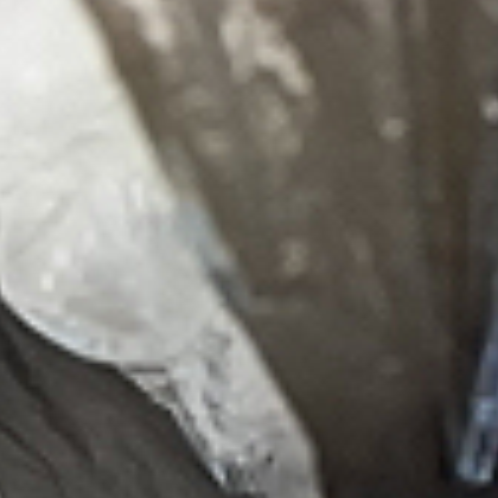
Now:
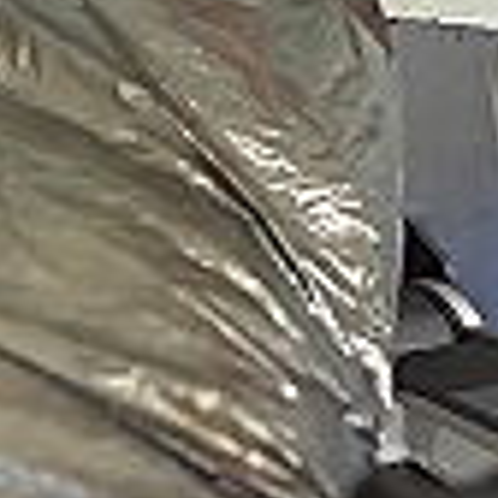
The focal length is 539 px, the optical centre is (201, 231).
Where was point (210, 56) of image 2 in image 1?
out of view
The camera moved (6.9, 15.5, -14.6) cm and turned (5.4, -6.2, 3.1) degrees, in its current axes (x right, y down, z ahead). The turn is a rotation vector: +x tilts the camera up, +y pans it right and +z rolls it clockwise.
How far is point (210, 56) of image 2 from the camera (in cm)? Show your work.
Match in image 1: out of view, so can't triangulate
Estimated depth ≈ 14.1 cm
